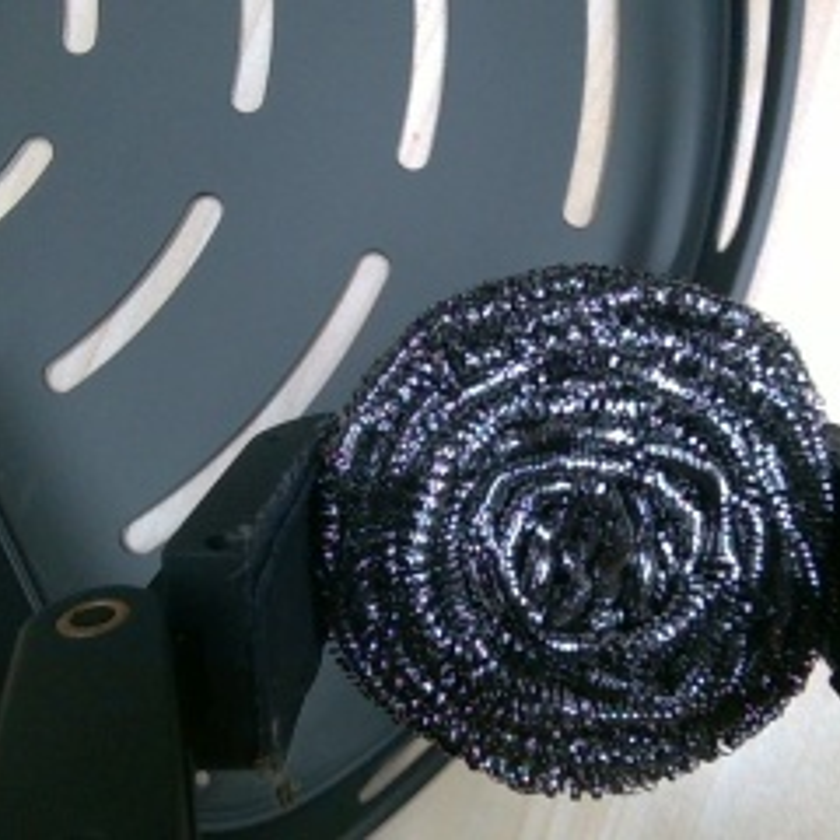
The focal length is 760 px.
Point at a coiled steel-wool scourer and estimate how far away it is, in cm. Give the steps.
Pixel: (575, 484)
Opposite edges: (575, 267), (575, 792)
Size in the image = 792 - 267 = 525 px
True size: about 5.6 cm
Depth = focal length * true size / size in the image = 760 * 5.6 / 525 = 8.1 cm
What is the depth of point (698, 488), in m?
0.078
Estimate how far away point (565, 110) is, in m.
0.177
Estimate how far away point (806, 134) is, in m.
0.179
